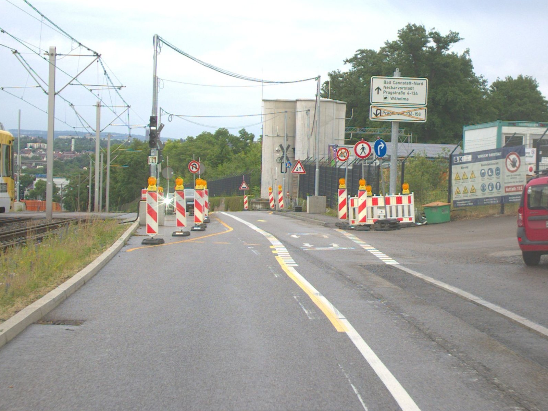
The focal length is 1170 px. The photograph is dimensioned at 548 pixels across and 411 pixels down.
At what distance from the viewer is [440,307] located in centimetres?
1509

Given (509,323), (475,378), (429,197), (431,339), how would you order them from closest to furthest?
(475,378) → (431,339) → (509,323) → (429,197)

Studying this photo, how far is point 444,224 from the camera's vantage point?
125 ft

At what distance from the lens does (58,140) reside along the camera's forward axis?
51.1 metres

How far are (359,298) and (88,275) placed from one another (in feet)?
16.6

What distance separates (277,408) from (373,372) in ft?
5.58

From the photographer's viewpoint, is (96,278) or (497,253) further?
(497,253)

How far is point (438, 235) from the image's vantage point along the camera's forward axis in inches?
1339

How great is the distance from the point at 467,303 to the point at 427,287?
2.46 m

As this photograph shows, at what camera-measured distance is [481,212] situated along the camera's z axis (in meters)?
37.9

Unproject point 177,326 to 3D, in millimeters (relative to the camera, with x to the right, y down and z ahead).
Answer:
(-1047, 1312, 12774)

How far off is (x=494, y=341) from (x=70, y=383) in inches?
182

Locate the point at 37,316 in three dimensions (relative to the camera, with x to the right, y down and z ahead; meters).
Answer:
(-2.53, 1.19, 12.63)

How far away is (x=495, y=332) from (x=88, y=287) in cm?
661

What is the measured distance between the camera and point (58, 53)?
5043 centimetres

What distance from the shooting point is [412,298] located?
54.0 ft

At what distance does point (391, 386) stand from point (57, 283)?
8.94 meters

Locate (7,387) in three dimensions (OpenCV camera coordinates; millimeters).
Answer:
(-2017, 1372, 8911)

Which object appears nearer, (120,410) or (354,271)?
(120,410)

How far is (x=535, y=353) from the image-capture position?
11.1 meters

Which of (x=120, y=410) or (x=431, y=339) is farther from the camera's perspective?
(x=431, y=339)

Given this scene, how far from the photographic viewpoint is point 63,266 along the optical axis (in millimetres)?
19147

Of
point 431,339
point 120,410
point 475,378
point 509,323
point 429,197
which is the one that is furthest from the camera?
point 429,197
